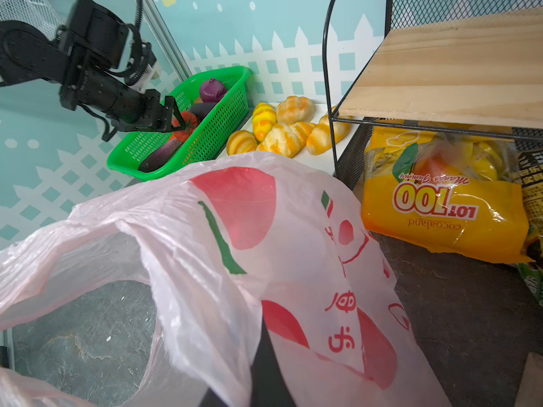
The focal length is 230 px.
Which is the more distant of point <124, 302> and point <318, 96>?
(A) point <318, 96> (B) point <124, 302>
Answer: (A) point <318, 96>
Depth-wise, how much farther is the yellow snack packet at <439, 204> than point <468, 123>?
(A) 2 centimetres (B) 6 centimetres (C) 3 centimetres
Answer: (B) 6 centimetres
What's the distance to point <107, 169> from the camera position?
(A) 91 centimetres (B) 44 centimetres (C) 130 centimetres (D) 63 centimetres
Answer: (D) 63 centimetres
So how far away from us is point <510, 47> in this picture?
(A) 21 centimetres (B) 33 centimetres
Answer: (A) 21 centimetres
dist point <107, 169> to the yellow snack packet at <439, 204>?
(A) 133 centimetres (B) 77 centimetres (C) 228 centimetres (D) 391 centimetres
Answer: (B) 77 centimetres
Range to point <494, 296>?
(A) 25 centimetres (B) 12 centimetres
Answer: (A) 25 centimetres
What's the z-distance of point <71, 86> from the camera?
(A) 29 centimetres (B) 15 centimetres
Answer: (A) 29 centimetres
